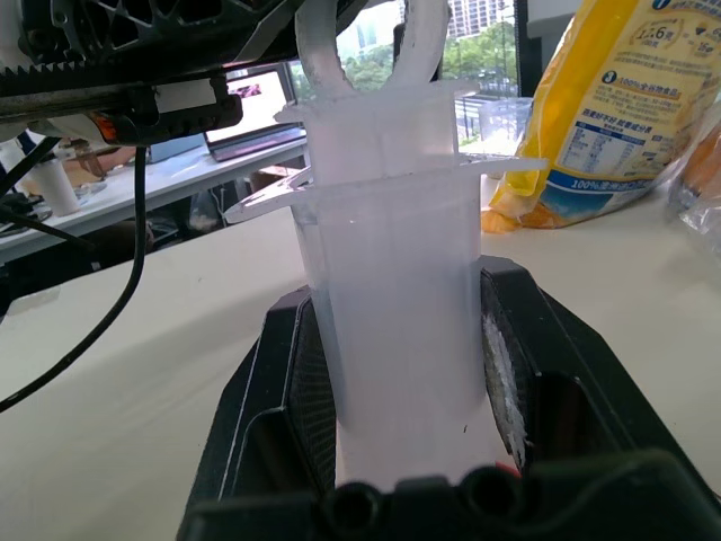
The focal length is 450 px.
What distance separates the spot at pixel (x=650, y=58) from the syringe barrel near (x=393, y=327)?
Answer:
The syringe barrel near (x=393, y=327) lies at a distance from the spot at pixel (x=650, y=58) of about 31.4 cm.
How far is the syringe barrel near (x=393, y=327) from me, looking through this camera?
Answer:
The distance from the camera to the syringe barrel near (x=393, y=327) is 8.0 cm.
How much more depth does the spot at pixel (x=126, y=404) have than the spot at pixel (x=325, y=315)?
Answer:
The difference in camera distance, the spot at pixel (x=126, y=404) minus the spot at pixel (x=325, y=315), is 18.6 cm.
